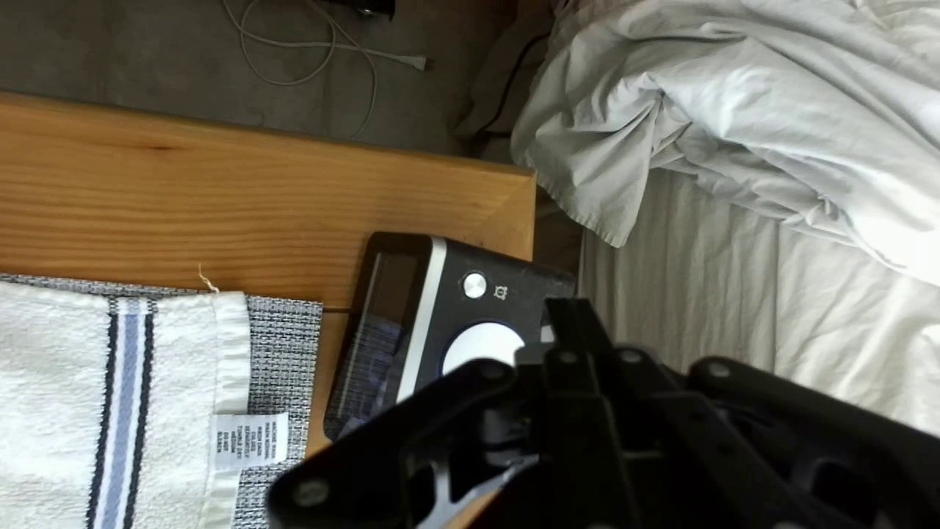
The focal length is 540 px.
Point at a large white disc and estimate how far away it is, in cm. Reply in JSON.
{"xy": [481, 343], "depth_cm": 22.7}
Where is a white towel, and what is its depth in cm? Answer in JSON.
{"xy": [55, 411], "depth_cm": 21.9}
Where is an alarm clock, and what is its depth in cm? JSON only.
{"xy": [441, 308], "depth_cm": 21.9}
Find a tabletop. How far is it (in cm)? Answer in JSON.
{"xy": [220, 198], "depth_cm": 24.7}
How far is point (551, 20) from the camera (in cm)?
65.2
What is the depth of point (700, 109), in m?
0.410
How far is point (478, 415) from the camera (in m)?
0.110
